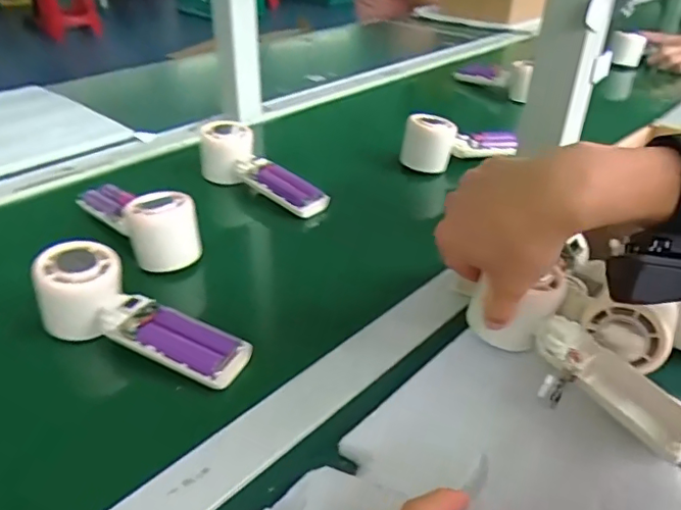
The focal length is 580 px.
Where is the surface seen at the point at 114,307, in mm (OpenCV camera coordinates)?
(-164, 38, 422)

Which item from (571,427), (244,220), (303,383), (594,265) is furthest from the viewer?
(244,220)

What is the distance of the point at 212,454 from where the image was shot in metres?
0.348

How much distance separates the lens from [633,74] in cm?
111.3

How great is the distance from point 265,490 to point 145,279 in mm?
249

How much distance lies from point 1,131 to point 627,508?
0.826 m

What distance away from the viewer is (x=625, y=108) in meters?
1.134

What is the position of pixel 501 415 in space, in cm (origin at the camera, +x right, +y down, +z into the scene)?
(10.3, 10.2, 37.1)

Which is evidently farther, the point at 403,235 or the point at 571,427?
the point at 403,235

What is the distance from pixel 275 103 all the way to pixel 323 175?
219 mm

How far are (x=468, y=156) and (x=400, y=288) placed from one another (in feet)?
0.609

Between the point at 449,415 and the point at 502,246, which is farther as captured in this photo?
the point at 449,415

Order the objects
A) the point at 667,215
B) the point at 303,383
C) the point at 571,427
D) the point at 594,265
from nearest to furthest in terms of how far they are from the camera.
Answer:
the point at 667,215
the point at 571,427
the point at 303,383
the point at 594,265

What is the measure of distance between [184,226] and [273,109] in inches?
15.47

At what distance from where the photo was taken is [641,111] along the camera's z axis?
3.723ft

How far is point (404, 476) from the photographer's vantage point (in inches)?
13.06

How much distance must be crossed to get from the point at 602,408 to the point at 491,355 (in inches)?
3.12

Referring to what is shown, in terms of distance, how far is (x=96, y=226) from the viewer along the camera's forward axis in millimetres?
553

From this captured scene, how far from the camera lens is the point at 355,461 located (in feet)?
1.128

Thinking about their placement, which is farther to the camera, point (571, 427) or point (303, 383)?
point (303, 383)

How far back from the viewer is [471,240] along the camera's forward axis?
0.343m

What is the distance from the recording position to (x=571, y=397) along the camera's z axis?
0.366 metres

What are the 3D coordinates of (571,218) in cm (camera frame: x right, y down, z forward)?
(12.1, -1.9, 30.5)
